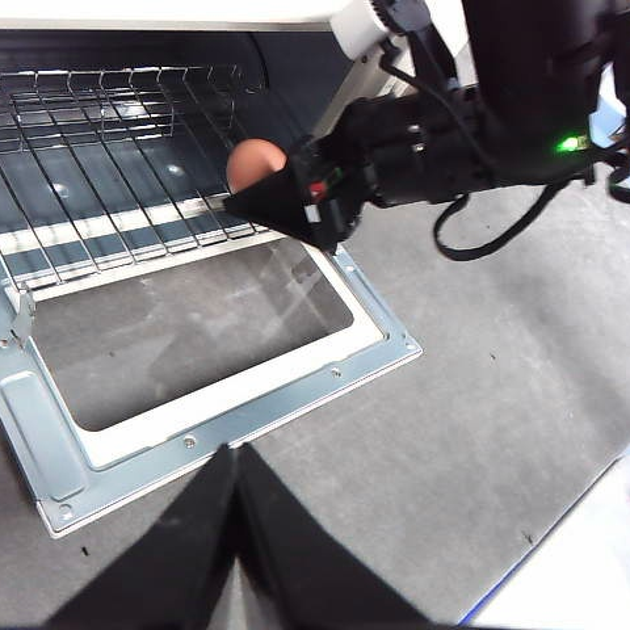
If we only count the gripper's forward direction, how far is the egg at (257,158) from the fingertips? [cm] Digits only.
30.8
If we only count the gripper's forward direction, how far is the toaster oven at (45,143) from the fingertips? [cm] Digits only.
35.8
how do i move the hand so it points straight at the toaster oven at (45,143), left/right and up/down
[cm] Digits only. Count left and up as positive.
(14.4, 3.5)
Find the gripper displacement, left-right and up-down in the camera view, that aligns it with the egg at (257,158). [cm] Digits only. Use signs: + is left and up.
(-1.3, 3.0)
